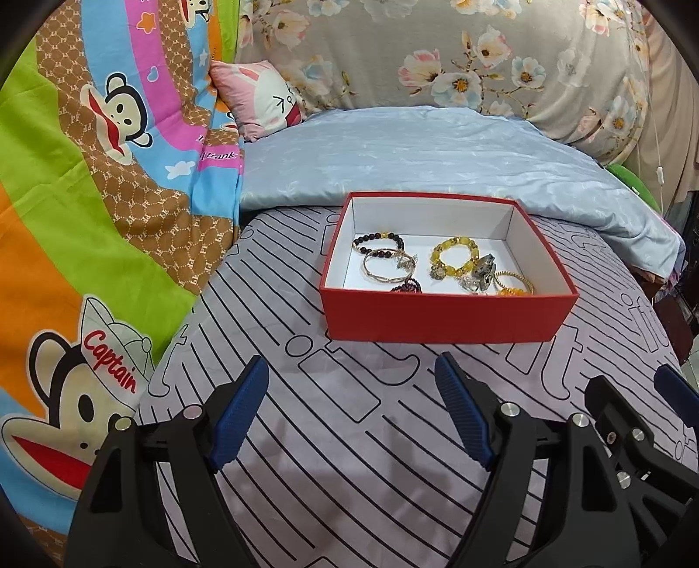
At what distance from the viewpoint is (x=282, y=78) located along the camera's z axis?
884 mm

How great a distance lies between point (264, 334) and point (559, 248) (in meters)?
0.43

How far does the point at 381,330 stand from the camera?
23.0cm

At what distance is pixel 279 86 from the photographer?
792 mm

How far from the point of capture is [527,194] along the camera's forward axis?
388 millimetres

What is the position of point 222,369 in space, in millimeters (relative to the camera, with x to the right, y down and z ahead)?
(-122, 82, 227)

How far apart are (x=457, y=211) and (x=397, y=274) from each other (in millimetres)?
125

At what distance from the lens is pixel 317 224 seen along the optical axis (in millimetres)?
404

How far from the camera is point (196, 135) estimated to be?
48.3 cm

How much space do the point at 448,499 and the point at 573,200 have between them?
561 mm

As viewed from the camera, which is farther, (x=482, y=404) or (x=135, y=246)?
(x=135, y=246)

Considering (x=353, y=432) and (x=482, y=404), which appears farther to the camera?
(x=353, y=432)

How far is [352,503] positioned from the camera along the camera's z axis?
142mm

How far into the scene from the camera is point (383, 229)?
36.5 centimetres

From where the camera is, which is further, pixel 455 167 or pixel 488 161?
pixel 488 161

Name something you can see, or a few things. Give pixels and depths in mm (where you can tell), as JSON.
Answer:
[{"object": "thin metal bangle", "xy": [384, 267]}, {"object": "small pink pillow", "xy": [262, 98], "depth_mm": 732}, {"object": "bright cartoon blanket", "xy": [87, 197]}, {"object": "red box", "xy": [445, 317], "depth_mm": 206}, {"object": "dark bead bracelet", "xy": [377, 240]}, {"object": "yellow bead bracelet", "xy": [454, 258]}]

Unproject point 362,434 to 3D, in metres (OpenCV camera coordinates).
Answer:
(0.010, 0.116, 0.183)

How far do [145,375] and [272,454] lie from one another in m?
0.19
